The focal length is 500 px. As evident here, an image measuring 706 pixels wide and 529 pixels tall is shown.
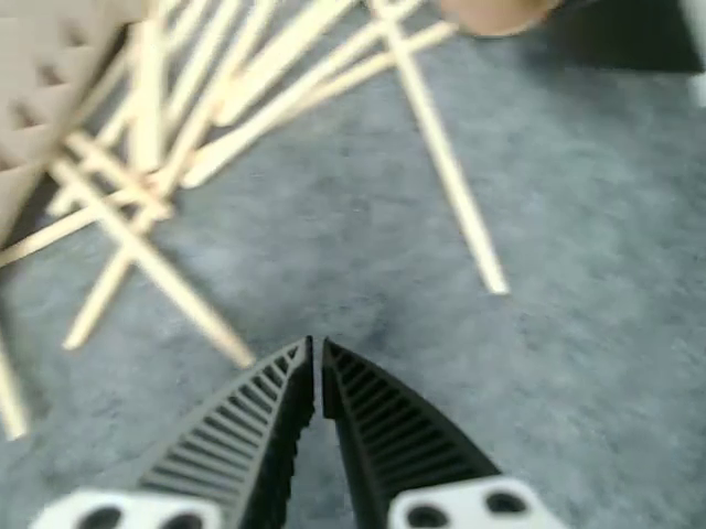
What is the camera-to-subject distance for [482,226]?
0.556 ft

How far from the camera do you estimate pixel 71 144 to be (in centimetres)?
17.1

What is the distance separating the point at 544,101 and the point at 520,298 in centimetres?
6.9

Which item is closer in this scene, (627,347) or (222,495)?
(222,495)

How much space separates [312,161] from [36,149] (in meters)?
0.088

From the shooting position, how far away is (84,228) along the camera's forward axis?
16.6cm

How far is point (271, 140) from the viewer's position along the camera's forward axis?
17.2 cm

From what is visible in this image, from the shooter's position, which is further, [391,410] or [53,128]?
[53,128]

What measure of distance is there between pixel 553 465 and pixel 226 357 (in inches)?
4.27

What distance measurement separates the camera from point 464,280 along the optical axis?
0.168 m

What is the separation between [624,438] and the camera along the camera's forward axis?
16.0 cm

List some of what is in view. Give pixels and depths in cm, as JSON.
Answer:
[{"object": "scattered wooden chopsticks", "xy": [222, 99], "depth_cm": 17.2}]

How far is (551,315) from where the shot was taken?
0.165 meters

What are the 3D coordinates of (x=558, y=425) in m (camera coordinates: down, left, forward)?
(0.053, -0.069, 0.160)

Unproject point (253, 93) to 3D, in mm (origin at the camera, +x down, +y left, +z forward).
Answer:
(-57, 31, 173)

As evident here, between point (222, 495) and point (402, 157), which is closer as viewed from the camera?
point (222, 495)

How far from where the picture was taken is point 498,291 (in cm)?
16.3

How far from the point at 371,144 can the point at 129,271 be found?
91 millimetres
